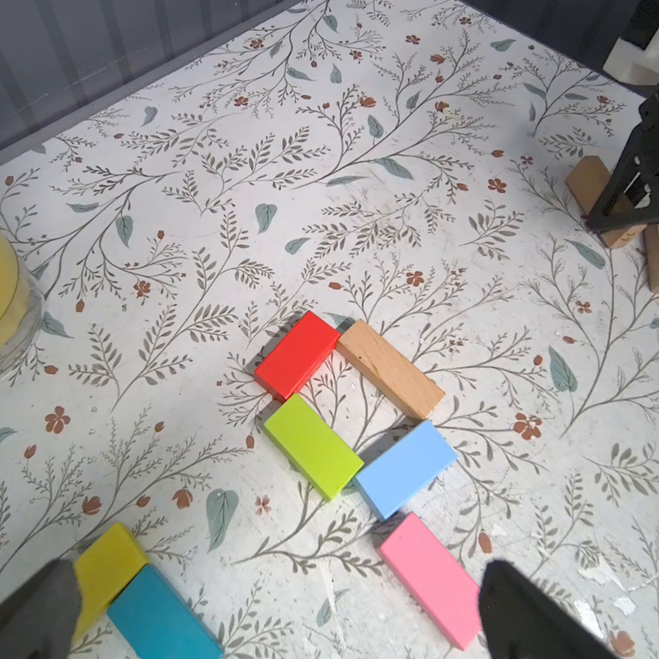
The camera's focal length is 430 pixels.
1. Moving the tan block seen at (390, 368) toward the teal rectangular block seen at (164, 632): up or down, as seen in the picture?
down
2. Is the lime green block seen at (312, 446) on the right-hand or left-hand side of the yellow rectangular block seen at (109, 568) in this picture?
right
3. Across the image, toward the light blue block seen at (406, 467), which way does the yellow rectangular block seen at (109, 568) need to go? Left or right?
right
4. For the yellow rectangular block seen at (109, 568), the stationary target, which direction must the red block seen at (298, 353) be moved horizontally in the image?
left
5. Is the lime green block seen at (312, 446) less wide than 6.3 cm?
yes
